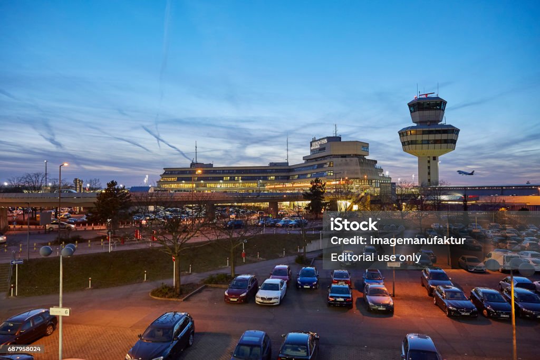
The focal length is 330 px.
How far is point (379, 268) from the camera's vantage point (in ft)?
102

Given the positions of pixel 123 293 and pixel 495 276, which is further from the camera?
pixel 495 276

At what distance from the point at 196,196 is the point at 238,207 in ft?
27.5

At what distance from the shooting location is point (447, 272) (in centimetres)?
2844

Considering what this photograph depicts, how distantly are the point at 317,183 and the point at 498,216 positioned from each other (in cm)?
3290

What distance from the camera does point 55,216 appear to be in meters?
63.7

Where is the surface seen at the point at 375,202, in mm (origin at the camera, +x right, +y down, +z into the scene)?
(23649, 4954, 73250)

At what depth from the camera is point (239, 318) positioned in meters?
17.1

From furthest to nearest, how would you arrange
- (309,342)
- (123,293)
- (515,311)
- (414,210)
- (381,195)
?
(381,195) > (414,210) > (123,293) > (515,311) > (309,342)

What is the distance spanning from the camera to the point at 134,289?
2259cm

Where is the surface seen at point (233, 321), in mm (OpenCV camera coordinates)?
(-1862, 7181, 16641)

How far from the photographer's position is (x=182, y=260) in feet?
103

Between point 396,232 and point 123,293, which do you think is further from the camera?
point 396,232

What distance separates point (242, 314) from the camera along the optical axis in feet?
57.6

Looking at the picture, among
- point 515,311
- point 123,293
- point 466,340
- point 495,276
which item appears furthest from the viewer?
point 495,276

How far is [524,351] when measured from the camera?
1346cm

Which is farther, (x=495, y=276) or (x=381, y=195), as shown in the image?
(x=381, y=195)

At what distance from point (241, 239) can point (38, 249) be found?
765 inches

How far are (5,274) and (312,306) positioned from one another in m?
22.0

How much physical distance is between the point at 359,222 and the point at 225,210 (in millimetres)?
34240

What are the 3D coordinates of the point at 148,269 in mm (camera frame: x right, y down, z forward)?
(-10277, 7579, 27688)

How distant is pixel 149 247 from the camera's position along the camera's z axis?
32219mm

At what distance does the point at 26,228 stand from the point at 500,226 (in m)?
73.1
